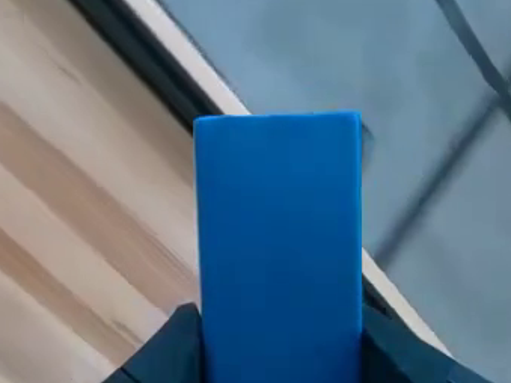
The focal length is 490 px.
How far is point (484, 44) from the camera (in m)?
1.772
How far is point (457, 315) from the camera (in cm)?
173.9
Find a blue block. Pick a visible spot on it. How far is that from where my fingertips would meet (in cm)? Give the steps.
Where the fingertips would meet: pixel (274, 325), depth ≈ 10.9 cm
Blue block: pixel (279, 160), depth ≈ 8.4 cm
Forward = object depth - fingertip depth = 8.4 - 10.9 = -2.5 cm
Right of the fingertips ≈ -0.1 cm
Down from the fingertips ≈ -3.3 cm
Distance = √(forward² + right² + down²) = √((-2.5)² + (-0.1)² + (-3.3)²) = 4.1 cm
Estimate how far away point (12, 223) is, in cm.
28.1
